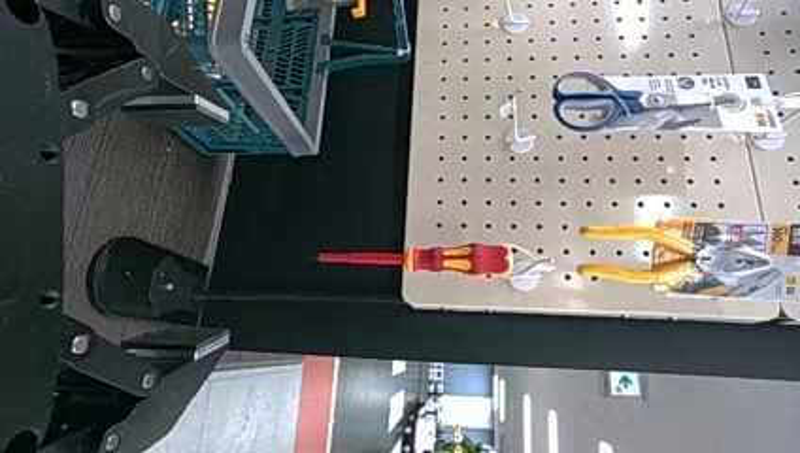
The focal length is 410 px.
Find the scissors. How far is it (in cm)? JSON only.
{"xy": [600, 102], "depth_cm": 42.1}
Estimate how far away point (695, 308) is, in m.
0.440
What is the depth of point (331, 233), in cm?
53.4
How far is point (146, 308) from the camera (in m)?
0.470
